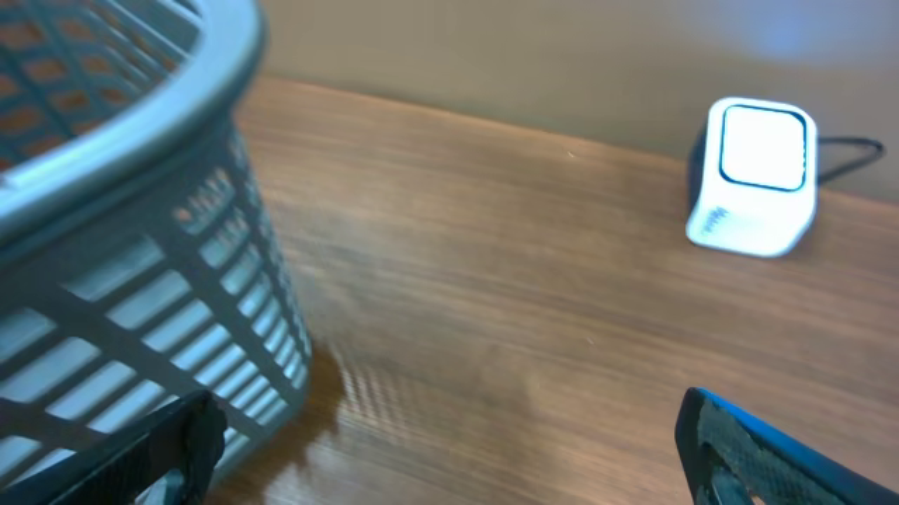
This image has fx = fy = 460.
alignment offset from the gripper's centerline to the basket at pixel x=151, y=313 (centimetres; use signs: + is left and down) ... [11, 2]
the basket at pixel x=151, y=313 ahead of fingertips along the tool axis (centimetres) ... 7
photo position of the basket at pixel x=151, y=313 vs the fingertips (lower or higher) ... higher
